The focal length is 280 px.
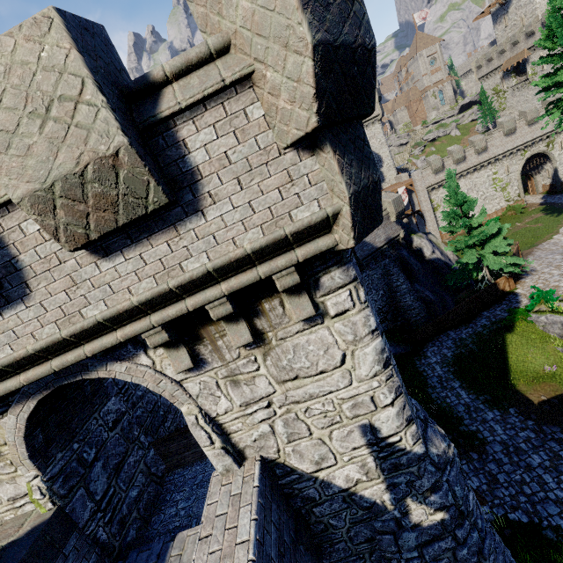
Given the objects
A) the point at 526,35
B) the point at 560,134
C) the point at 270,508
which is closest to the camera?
the point at 270,508

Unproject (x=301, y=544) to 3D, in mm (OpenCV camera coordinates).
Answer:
(338, 4482, 4805)

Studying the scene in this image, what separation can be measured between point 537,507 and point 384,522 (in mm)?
10796

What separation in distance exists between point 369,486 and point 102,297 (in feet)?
18.2

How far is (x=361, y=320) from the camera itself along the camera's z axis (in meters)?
4.33

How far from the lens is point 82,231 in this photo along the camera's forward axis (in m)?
3.09

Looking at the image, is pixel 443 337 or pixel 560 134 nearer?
pixel 443 337

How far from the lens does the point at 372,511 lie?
17.6ft

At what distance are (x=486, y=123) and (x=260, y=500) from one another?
77.1 m

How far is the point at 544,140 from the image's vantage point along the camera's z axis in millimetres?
38031

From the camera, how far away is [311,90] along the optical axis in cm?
264

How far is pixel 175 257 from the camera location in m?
3.49

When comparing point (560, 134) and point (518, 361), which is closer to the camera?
point (518, 361)

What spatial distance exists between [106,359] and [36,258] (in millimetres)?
1758

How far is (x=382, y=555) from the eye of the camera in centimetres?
570

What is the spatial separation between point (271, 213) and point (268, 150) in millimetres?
689

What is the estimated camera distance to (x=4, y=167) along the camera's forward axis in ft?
8.92

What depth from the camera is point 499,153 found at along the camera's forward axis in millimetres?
38000

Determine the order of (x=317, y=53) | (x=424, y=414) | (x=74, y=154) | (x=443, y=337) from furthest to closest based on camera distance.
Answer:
(x=443, y=337) → (x=424, y=414) → (x=74, y=154) → (x=317, y=53)

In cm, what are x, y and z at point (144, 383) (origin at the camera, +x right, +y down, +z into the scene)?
(-215, 159, 442)

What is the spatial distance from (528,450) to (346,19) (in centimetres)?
1787

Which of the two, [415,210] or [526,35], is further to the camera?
[526,35]

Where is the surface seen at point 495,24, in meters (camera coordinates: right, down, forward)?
(43.68, -52.47, 57.41)
